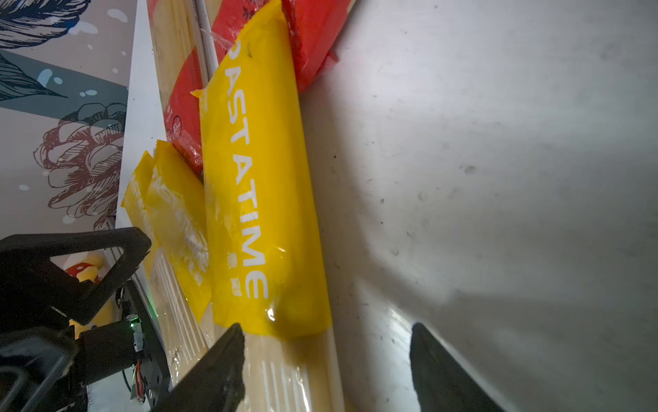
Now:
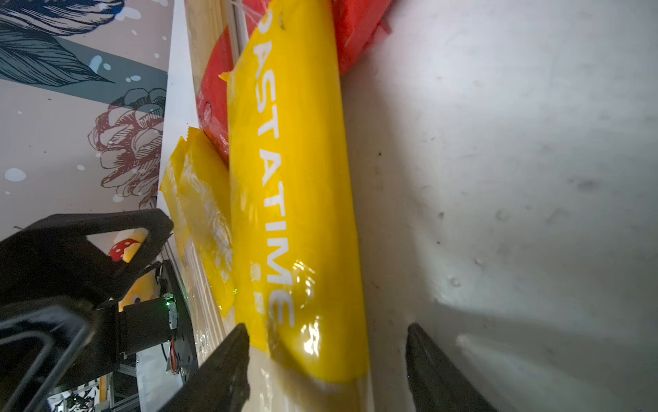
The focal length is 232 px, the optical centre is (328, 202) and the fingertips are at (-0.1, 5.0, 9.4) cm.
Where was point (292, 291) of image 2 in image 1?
[266, 270]
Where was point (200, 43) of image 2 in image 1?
[168, 62]
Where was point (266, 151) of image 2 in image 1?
[239, 155]
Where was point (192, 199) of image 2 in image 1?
[161, 210]
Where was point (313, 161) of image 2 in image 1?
[280, 160]
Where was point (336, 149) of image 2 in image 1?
[298, 151]
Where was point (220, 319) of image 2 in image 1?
[195, 328]
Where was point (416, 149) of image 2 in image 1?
[361, 151]
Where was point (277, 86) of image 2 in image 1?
[246, 102]
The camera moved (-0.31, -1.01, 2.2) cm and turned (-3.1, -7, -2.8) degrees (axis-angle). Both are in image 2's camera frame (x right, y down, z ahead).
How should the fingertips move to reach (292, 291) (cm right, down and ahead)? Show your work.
In image 1: (266, 270)
Lens distortion: small
Corrected for the turn = (266, 270) rotated by (3.1, 7, 2.8) degrees = (293, 253)
Shift in y = 253 - 291 = -38 px
Pixels from centre = 253 - 202 = 51 px
Depth = (focal length · move down - pixels from centre · move ahead) / shift = (232 · (-1.01) - 51 · 2.2) / (-38) = (-234.32 - 112.2) / (-38) = -346.52 / (-38) = 9.1 cm
Right of the camera ≈ -1.4 cm
Down from the camera ≈ 3.3 cm
From the fingertips = (right, down, depth) - fingertips = (-1.4, 3.3, 9.1) - (-0.1, 5.0, 9.4) = (-1.3, -1.7, -0.3) cm
Between the fingers? maybe
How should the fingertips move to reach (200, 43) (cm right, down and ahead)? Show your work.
In image 1: (168, 62)
Lens distortion: small
Corrected for the turn = (168, 62) rotated by (3.1, 7, 2.8) degrees = (209, 48)
Shift in x = 209 - 200 = 9 px, too small to triangulate
Estimated depth ≈ 22.7 cm
Right of the camera ≈ -12.6 cm
Down from the camera ≈ -14.6 cm
From the fingertips = (right, down, depth) - fingertips = (-12.6, -14.6, 22.7) - (-0.1, 5.0, 9.4) = (-12.5, -19.6, 13.3) cm
Between the fingers? no
